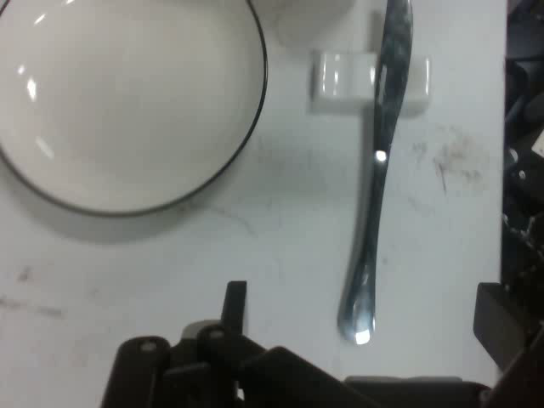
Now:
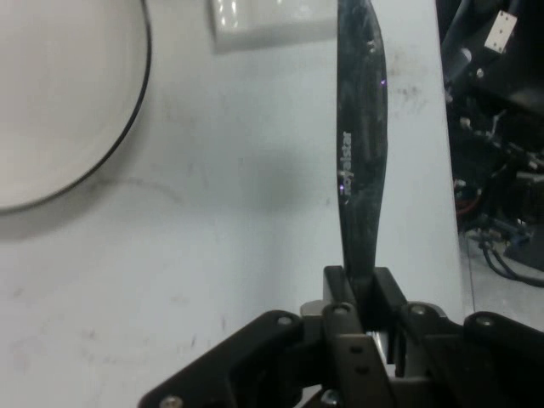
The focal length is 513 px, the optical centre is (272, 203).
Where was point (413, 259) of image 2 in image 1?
[456, 325]
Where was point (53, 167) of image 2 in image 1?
[156, 184]
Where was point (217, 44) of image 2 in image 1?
[313, 105]
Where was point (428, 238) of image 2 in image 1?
[472, 308]
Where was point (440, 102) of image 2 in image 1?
[498, 189]
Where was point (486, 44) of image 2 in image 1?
[533, 149]
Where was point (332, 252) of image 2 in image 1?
[383, 304]
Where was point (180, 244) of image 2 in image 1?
[248, 271]
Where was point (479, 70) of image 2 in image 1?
[522, 172]
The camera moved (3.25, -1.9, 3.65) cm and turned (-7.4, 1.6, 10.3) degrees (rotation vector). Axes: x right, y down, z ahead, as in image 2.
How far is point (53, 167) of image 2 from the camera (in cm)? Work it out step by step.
Same point in image 1: (156, 184)
Lens distortion: small
Without the rotation = (156, 184) rotated by (7.4, -1.6, -10.3) degrees = (132, 140)
Disparity in x = 132 - 53 = 79 px
Pixels from centre = 132 - 272 = -140 px
Depth = (focal length * move right - pixels from centre * move ahead) / disparity = (513 * 3.25 - (-140) * 3.65) / 79 = (1667.25 - (-511)) / 79 = 2178.25 / 79 = 27.6 cm
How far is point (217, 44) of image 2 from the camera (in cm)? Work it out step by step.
Same point in image 1: (313, 105)
Lens distortion: small
Without the rotation = (313, 105) rotated by (7.4, -1.6, -10.3) degrees = (275, 30)
Disparity in x = 275 - 217 = 58 px
Pixels from centre = 275 - 272 = 3 px
Depth = (focal length * move right - pixels from centre * move ahead) / disparity = (513 * 3.25 - 3 * 3.65) / 58 = (1667.25 - 10.95) / 58 = 1656.3 / 58 = 28.6 cm
